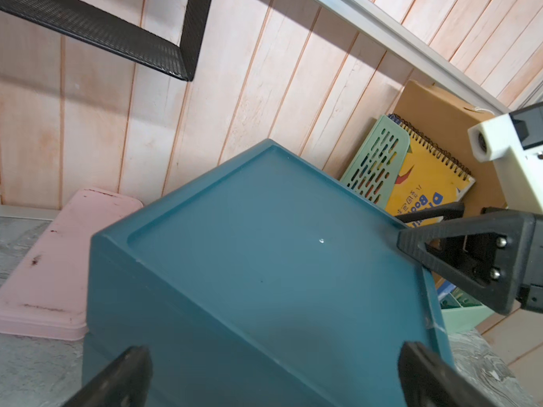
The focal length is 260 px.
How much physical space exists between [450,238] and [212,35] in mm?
345

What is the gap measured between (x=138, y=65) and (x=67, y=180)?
0.613 feet

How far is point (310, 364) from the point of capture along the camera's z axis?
10.9 centimetres

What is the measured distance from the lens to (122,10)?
301 millimetres

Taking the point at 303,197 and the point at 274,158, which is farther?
the point at 274,158

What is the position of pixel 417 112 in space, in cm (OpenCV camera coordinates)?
(22.9, -13.4, 41.3)

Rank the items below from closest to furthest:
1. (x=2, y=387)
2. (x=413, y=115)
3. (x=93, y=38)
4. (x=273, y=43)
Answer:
(x=93, y=38)
(x=2, y=387)
(x=273, y=43)
(x=413, y=115)

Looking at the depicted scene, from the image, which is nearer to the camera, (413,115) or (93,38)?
(93,38)

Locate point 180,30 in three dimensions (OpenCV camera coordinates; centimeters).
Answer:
(-11.3, -20.1, 32.8)

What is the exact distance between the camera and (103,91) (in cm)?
34.0

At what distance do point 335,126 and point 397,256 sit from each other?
0.332 meters

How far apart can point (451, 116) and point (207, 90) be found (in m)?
0.339

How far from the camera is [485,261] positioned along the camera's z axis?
7.26 inches

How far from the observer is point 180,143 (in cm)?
41.0

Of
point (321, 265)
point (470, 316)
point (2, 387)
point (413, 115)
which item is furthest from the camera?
point (470, 316)

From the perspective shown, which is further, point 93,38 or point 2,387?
point 2,387

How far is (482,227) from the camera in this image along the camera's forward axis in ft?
0.587

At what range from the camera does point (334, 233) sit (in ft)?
0.618

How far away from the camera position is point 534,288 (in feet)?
0.544

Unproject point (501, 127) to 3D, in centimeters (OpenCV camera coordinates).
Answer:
(17.5, -5.4, 19.9)

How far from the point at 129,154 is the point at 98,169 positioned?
0.157ft

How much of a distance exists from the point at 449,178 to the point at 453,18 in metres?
0.276

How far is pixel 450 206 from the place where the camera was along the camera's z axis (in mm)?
266
